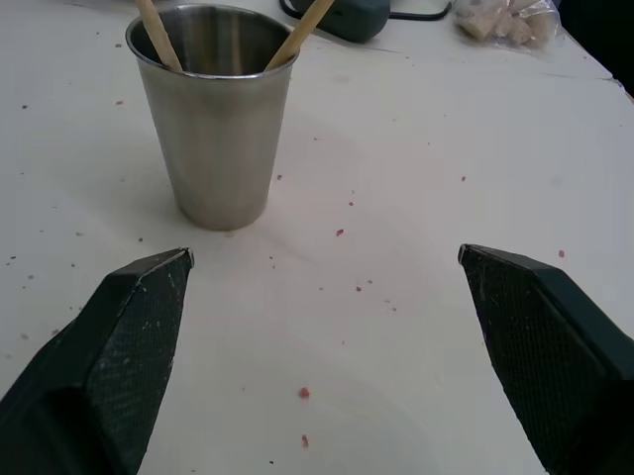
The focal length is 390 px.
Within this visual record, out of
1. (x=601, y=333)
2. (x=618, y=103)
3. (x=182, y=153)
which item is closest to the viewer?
(x=601, y=333)

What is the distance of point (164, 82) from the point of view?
0.484ft

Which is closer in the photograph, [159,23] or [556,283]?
[556,283]

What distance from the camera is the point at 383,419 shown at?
0.153 metres

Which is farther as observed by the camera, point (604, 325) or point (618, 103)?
point (618, 103)

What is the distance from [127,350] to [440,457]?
0.414 feet

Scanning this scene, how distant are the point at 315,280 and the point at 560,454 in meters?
0.136

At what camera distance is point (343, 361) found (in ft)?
0.550

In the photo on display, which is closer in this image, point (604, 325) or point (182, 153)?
point (604, 325)

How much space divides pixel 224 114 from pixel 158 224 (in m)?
0.079

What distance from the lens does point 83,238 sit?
192 mm

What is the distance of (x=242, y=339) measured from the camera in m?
0.168

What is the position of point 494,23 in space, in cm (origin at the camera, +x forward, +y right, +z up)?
(41.7, 19.5, 23.0)

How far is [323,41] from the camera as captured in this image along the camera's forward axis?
37.6cm

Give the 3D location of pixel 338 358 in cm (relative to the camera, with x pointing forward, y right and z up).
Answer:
(16.8, 1.1, -5.3)

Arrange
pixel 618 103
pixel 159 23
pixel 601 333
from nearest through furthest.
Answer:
1. pixel 601 333
2. pixel 159 23
3. pixel 618 103

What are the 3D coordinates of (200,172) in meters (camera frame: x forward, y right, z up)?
(0.178, -0.052, 0.029)

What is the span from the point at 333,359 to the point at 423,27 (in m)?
0.411

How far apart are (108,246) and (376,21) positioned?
1.023ft

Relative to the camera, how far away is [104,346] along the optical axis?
0.197 ft

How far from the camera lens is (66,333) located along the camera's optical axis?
62 millimetres

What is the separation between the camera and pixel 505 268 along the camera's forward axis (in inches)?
3.27

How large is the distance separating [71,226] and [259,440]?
0.460 ft
